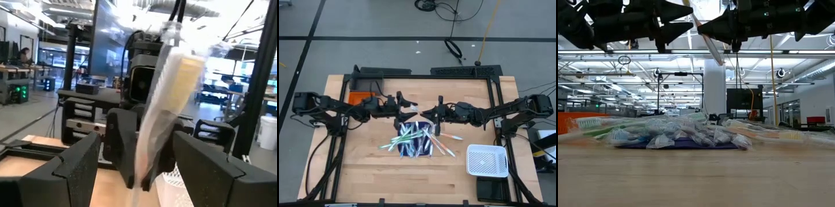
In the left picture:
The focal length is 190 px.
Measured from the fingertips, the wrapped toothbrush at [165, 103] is 1 in away.
